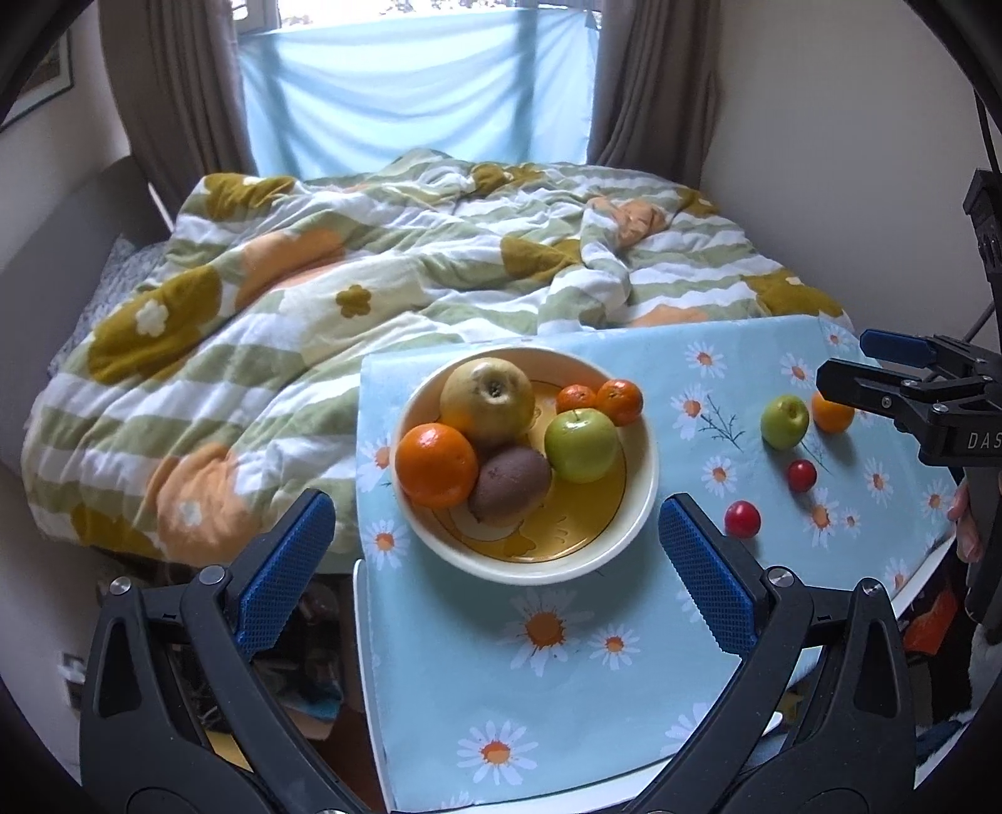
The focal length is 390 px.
With the large orange at <436, 465> as the reference, is the bowl at <649, 483> to its left or right in the image?
Right.
Measured from the camera's view, what's the offset of the green apple at <581, 443> from the kiwi at <509, 484> in left/right, up/down and forward/back? Round it.
Right: 5 centimeters; up: 3 centimeters; forward: 1 centimeter.
In this photo, with respect to the bowl at <649, 483>, does the pear at <487, 401> appear left or right?
Left.
Is the kiwi at <509, 484> narrower than 3.5 centimeters or not? Answer yes or no.
No.
In the robot's view, is the large orange at <436, 465> narrower than 12 centimeters? Answer yes or no.
Yes.
